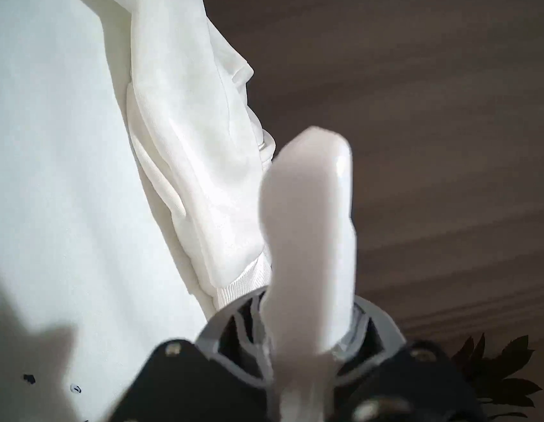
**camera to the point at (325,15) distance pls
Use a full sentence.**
From the viewpoint of this photo, the point at (325,15) is 81.8 centimetres away.

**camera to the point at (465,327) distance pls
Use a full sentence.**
From the viewpoint of this photo, the point at (465,327) is 124.1 centimetres away.

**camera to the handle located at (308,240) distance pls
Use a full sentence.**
From the viewpoint of this photo, the handle located at (308,240) is 8.3 centimetres away.

